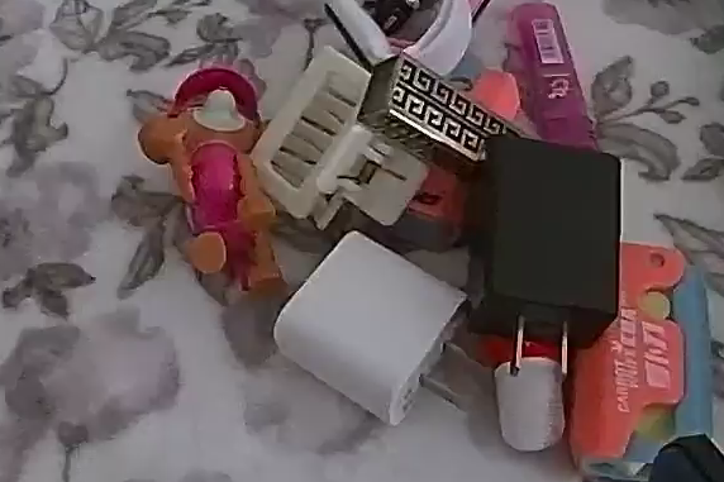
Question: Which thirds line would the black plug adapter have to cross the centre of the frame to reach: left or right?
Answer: Left.

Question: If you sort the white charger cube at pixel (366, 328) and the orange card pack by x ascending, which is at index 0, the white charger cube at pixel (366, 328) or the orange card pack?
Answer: The white charger cube.

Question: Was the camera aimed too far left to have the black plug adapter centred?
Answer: Yes.

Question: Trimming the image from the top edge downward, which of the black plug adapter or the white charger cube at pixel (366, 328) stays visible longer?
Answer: The white charger cube.

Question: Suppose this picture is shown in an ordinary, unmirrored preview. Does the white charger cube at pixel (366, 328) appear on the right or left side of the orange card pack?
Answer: Left.

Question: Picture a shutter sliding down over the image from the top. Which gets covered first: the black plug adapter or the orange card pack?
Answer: The black plug adapter.

